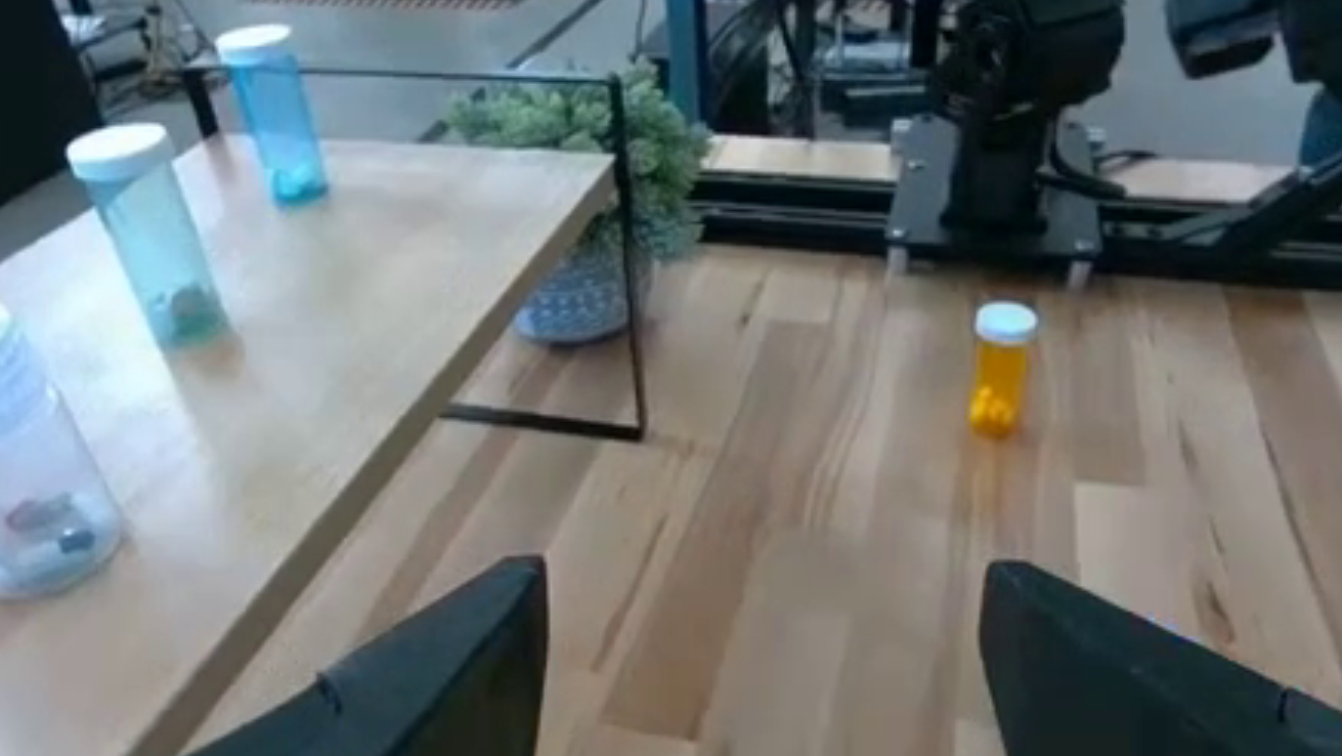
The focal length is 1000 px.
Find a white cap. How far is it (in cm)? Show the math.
Location: (118, 152)
Edges: (71, 169), (167, 137)
Span in pixels = √((167 − 71)² + (169 − 137)²) = 101 px
Actual span ≈ 2.7 cm
Distance from the camera = focal length × actual span ÷ span in pixels = 1000 × 2.7 ÷ 101 = 26.7 cm
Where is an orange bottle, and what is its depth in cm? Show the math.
Location: (1005, 321)
Edges: (997, 438), (1008, 303)
Span in pixels = √((1008 − 997)² + (438 − 303)²) = 135 px
Actual span ≈ 6.7 cm
Distance from the camera = focal length × actual span ÷ span in pixels = 1000 × 6.7 ÷ 135 = 49.6 cm
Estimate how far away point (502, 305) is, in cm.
32.3
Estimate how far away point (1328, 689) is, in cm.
35.8
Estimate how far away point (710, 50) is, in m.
1.777
